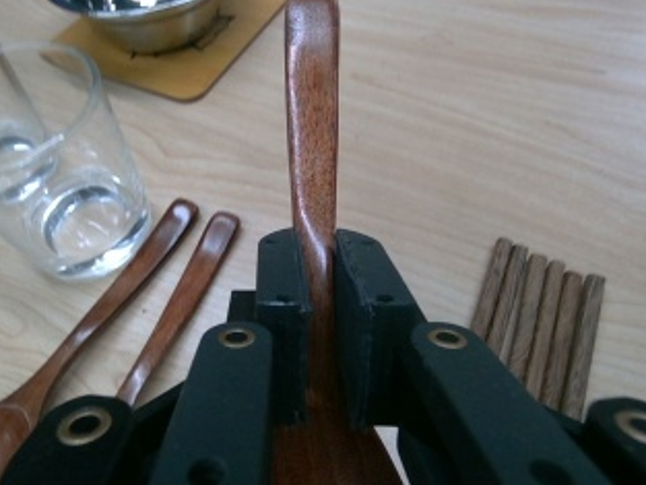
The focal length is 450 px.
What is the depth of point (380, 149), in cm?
25.0
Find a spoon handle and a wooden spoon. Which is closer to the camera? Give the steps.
Spoon handle: pixel (31, 397), depth ≈ 17.7 cm
Wooden spoon: pixel (325, 453), depth ≈ 7.8 cm
Comparison: 7.8 < 17.7
Closer to the camera: wooden spoon
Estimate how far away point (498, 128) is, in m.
0.253
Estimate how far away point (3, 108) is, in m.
0.206
